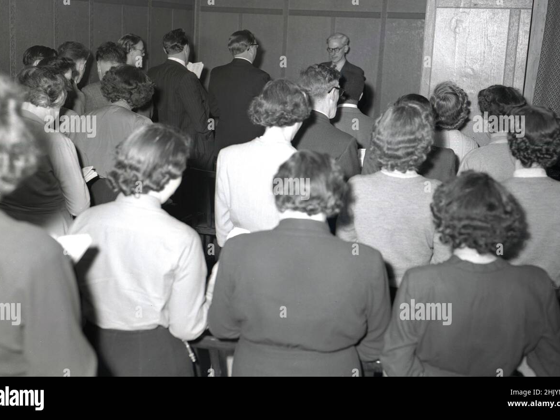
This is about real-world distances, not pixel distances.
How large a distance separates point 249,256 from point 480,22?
12.4 feet

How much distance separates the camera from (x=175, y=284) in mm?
1739

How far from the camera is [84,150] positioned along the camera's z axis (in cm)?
325

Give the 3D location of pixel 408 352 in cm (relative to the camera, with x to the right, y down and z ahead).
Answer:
(36, 40, 163)

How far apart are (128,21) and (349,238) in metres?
4.45

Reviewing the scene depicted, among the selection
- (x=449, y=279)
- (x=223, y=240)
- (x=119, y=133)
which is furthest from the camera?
(x=119, y=133)

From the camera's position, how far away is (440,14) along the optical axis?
4691 mm

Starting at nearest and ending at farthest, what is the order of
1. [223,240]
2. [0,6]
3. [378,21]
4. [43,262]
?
[43,262]
[223,240]
[0,6]
[378,21]

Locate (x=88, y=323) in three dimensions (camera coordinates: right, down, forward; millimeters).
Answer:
(-607, 358, 1834)

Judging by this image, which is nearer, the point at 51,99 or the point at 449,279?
the point at 449,279

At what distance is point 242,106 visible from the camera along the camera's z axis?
187 inches

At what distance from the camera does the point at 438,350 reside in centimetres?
162

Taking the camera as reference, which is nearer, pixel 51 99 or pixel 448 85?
pixel 51 99

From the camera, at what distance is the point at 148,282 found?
5.68 ft

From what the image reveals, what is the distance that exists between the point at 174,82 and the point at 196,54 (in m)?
2.81

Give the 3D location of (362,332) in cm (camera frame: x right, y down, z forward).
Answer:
(24, 36, 170)

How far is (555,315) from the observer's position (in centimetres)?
162

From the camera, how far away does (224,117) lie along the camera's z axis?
4835 millimetres

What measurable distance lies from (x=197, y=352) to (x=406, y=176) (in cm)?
102

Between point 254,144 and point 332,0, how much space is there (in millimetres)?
4891

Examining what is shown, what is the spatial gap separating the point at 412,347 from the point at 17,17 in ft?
12.9

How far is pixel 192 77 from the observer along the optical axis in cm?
458

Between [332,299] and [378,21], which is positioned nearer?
[332,299]
